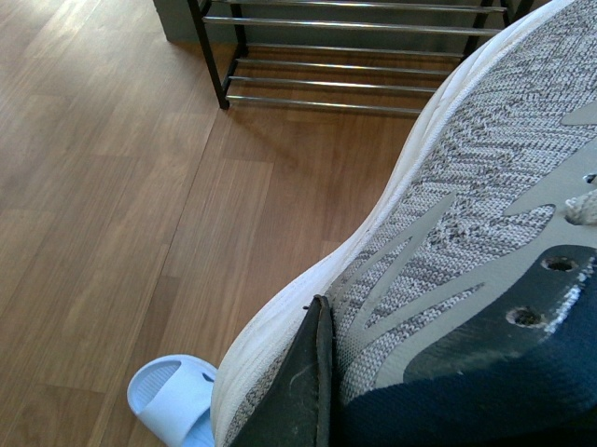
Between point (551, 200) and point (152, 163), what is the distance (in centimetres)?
74.8

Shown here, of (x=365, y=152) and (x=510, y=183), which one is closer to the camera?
(x=510, y=183)

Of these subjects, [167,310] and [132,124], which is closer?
[167,310]

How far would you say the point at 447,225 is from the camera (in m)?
0.09

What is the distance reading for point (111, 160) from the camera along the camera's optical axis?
74.2 centimetres

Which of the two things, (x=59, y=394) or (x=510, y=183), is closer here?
(x=510, y=183)

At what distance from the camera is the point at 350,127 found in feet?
2.45

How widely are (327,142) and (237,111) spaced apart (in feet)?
0.70

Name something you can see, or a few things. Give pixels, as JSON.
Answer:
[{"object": "pale blue slipper", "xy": [173, 401]}]

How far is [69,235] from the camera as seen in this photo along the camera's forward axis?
666 mm

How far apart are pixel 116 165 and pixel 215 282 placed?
33.7cm

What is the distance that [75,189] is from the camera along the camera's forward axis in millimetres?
712

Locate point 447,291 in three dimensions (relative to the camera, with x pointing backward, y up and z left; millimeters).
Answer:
(-73, -12, -29)

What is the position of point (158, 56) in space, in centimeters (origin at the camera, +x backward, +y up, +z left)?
(-91.0, 42.5, 34.3)

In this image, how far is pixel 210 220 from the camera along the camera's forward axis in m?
0.66

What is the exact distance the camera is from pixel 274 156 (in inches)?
28.29

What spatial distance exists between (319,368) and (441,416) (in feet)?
0.07

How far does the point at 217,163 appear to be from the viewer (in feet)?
2.37
